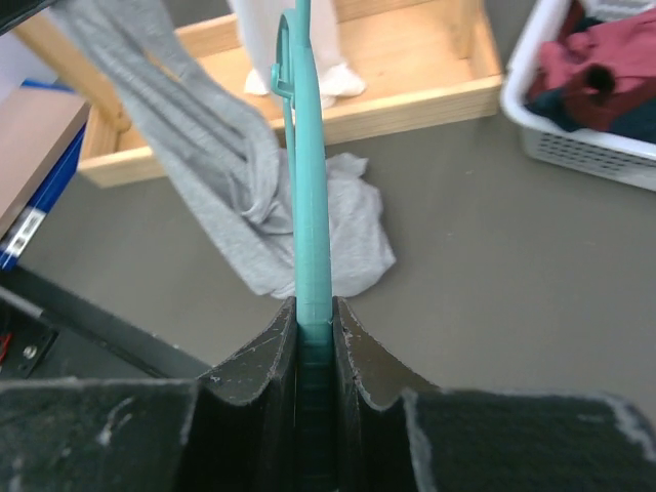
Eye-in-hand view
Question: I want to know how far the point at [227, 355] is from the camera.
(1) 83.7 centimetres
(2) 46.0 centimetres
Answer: (2) 46.0 centimetres

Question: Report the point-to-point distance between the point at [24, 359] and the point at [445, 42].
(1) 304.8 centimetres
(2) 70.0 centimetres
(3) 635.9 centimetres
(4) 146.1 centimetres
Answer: (2) 70.0 centimetres

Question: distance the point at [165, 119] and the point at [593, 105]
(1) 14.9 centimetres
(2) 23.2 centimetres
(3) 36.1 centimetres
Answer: (3) 36.1 centimetres

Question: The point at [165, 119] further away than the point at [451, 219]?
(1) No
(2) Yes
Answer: (1) No

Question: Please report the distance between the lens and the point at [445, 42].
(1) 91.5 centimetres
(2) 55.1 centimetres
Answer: (2) 55.1 centimetres

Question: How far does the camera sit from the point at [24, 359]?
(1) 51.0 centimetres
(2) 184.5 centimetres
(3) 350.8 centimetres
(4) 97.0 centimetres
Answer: (1) 51.0 centimetres

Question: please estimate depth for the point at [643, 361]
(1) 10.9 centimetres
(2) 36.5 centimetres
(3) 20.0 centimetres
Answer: (2) 36.5 centimetres

